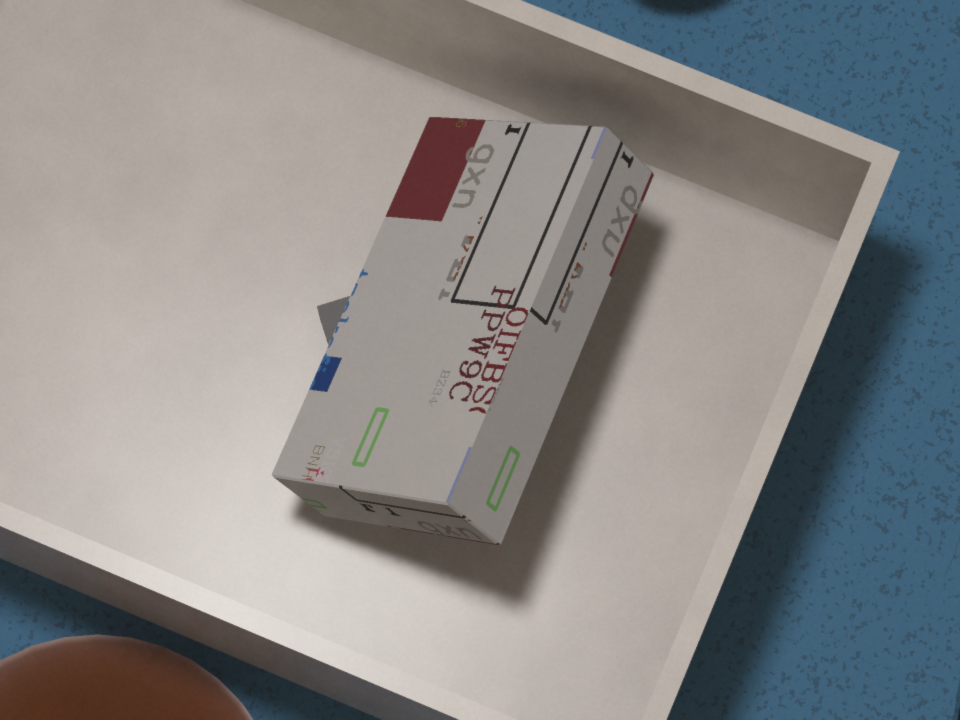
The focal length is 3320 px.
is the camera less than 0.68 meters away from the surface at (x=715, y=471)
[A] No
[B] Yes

A

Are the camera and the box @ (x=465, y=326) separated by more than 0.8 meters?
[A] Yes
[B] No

A

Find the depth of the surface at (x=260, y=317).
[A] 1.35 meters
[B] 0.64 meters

A

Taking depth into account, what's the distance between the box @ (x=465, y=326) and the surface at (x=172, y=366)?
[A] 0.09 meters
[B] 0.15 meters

B

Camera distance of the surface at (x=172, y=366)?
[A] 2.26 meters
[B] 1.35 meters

B

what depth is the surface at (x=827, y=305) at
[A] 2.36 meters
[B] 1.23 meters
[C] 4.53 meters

B

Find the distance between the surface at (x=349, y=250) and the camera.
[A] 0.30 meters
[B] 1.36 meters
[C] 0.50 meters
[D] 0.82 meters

B

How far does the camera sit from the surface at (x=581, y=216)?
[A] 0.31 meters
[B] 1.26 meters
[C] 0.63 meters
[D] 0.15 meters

B

